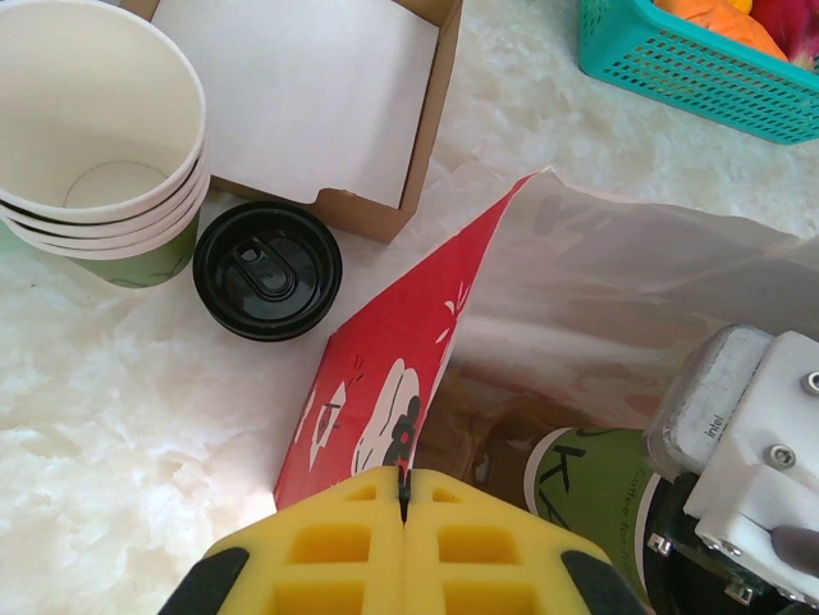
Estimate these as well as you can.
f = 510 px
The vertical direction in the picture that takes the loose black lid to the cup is down.
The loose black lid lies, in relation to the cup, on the left side of it in the image.
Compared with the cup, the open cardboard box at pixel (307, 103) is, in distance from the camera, farther.
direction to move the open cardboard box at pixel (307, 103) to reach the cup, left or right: right
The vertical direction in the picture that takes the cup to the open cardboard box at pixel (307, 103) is up.
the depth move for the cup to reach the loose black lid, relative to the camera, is farther
